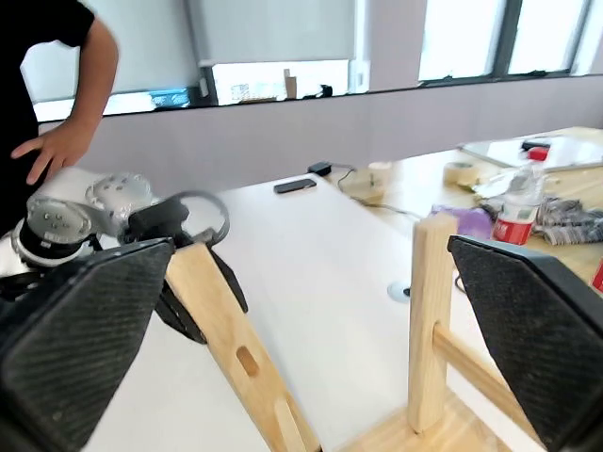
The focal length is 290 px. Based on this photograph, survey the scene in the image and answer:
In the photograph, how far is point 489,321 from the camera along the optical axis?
0.257 ft

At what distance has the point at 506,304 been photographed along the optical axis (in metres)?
0.071

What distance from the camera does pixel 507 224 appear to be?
0.591m

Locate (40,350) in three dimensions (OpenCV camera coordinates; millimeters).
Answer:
(-45, 20, 47)

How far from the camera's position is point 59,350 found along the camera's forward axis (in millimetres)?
52

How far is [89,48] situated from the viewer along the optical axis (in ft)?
2.225

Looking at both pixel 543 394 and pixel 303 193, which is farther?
pixel 303 193

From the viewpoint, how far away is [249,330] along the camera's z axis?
0.248 m

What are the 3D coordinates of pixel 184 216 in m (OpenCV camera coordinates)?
(-0.113, -0.016, 0.259)

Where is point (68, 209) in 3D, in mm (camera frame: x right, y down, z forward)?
(-225, -22, 268)

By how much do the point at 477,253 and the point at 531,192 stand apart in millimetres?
602

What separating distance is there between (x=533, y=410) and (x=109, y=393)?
0.312ft

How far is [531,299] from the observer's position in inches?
2.50

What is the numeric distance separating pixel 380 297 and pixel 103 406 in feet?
1.601

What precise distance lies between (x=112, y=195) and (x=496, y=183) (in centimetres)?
96.7

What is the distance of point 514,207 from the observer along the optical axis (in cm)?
57.1

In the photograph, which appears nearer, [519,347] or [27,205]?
[519,347]

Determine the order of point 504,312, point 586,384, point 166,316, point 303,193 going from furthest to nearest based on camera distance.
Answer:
point 303,193 > point 166,316 > point 504,312 > point 586,384

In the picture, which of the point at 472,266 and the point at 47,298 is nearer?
the point at 47,298

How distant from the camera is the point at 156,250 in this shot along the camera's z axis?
0.283 feet

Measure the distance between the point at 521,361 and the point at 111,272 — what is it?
98 millimetres

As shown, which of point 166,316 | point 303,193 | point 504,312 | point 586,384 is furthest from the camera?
point 303,193

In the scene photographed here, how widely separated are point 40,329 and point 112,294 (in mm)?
19
